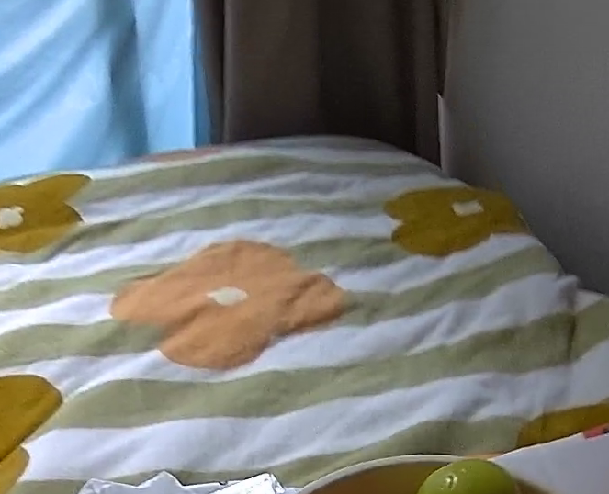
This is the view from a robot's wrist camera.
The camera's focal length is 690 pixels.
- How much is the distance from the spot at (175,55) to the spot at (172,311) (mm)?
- roughly 850 millimetres
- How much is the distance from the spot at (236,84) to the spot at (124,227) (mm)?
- roughly 501 millimetres
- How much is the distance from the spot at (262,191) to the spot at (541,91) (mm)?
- roughly 518 millimetres
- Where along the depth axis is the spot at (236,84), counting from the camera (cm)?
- roughly 138.9 centimetres
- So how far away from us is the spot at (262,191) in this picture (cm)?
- roughly 110.6 centimetres
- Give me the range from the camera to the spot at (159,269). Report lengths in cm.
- roughly 91.4 centimetres
